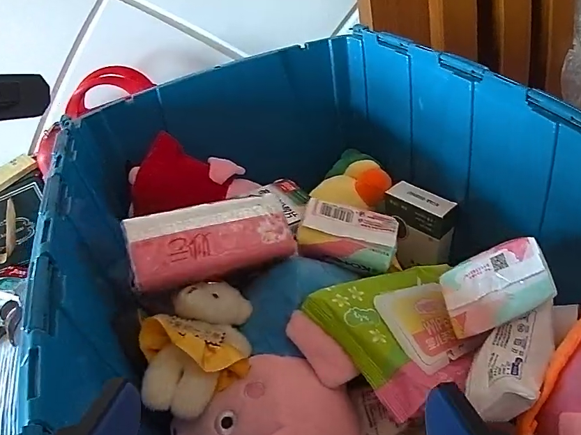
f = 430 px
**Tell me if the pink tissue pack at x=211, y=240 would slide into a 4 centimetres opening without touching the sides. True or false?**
false

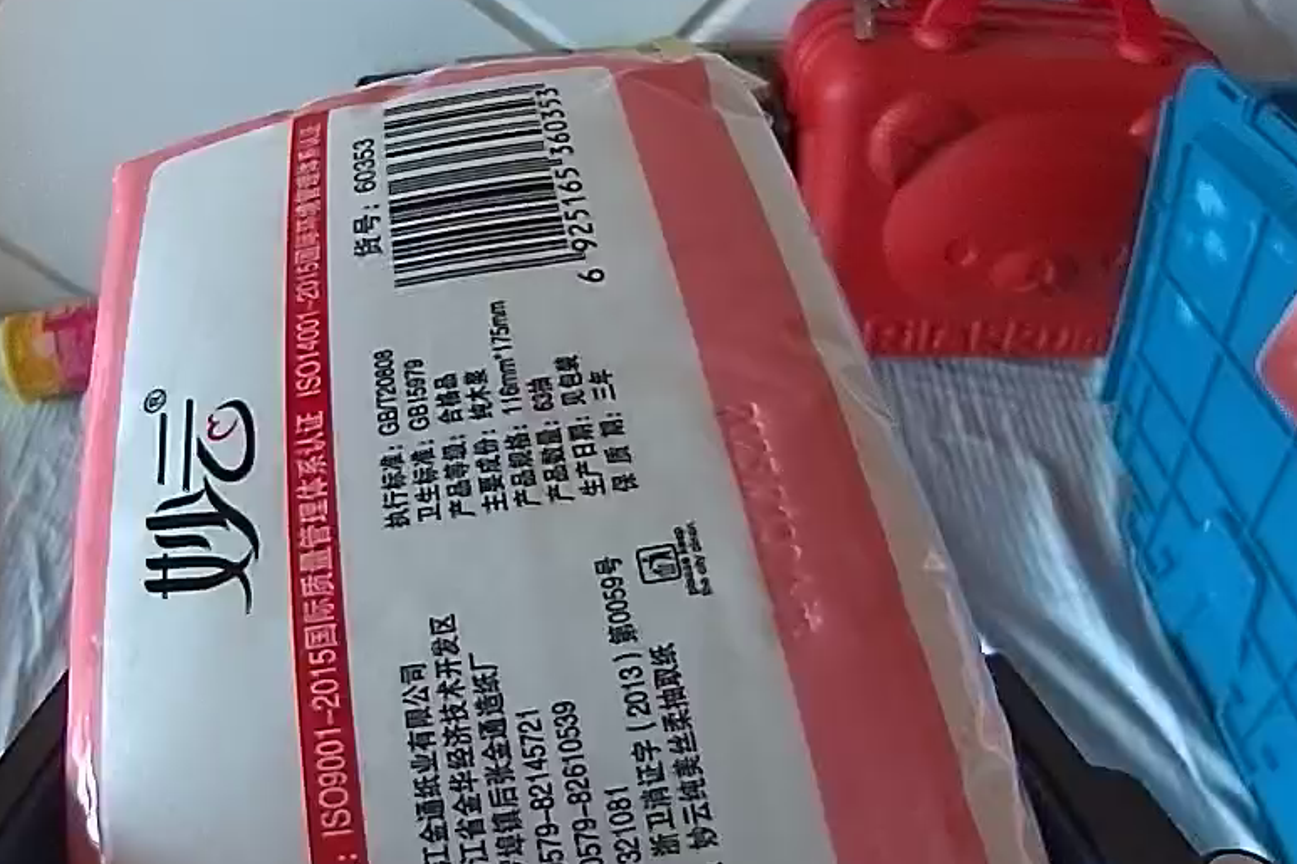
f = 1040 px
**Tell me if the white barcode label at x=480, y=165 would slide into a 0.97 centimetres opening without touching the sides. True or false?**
false

